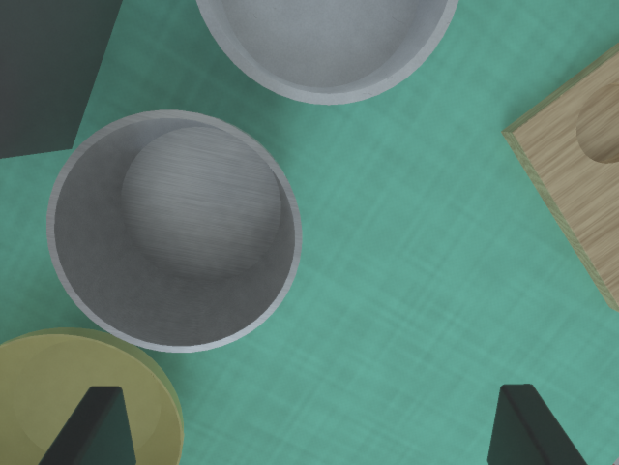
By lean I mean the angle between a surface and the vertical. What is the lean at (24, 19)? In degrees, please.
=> 0
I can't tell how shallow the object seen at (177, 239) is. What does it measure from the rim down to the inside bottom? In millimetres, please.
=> 59
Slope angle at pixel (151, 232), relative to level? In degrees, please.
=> 0
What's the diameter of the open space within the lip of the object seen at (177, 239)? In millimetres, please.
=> 82
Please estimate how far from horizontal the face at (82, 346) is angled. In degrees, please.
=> 0
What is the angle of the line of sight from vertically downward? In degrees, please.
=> 15
